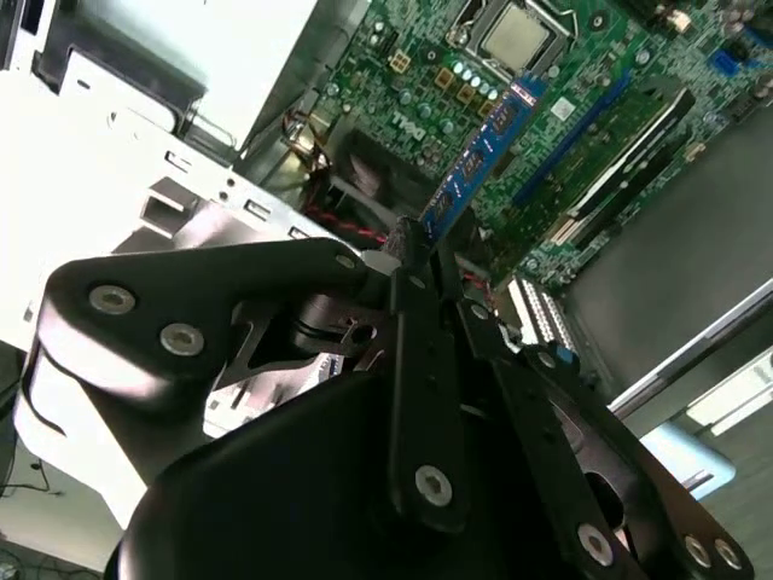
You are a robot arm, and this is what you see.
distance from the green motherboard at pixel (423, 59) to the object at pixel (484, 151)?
around 20.1 cm
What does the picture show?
A black robotic gripper holds a blue memory stick over a green motherboard inside an open computer case.
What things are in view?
A black gripper, a blue memory stick, a green motherboard, a metal computer case and some cables are in view.
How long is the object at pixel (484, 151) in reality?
around 5.6 cm
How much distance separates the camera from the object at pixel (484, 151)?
around 14.7 cm
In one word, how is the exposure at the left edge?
Overexposed
